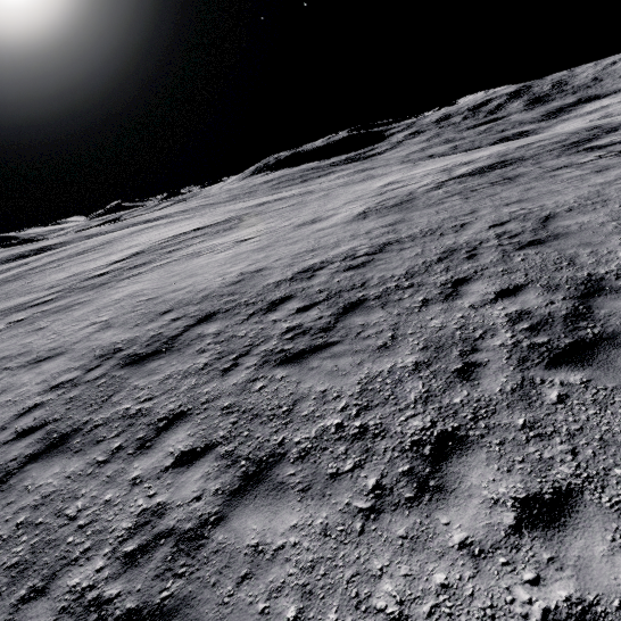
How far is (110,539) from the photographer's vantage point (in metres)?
4.28

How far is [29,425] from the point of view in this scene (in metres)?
7.22

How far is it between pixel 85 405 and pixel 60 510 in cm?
269

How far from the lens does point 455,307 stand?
649 centimetres

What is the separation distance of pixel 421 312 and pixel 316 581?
4608 millimetres

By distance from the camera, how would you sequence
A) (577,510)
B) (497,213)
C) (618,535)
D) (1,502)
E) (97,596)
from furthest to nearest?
(497,213)
(1,502)
(97,596)
(577,510)
(618,535)

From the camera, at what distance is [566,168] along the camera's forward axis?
13.7m

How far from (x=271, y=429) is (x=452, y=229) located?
8211 millimetres

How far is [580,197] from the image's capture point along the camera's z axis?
9879 millimetres

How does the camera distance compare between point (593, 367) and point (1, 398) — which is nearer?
point (593, 367)

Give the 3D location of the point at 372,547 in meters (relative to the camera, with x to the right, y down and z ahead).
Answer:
(0.56, 2.11, 3.35)

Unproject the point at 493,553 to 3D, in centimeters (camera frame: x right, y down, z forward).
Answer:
(149, 196, 303)

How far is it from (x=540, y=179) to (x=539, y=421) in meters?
12.7

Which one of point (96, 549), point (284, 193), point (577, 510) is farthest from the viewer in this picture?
point (284, 193)

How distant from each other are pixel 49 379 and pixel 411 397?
343 inches

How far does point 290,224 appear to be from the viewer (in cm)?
1976

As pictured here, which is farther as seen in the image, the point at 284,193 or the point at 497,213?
the point at 284,193

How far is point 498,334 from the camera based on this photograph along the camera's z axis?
17.9ft

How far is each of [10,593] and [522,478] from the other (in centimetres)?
540

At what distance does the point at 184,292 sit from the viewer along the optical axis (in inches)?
488

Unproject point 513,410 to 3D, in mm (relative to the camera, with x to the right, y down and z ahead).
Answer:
(2329, 1127, 4191)

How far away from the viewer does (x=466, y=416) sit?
4302mm
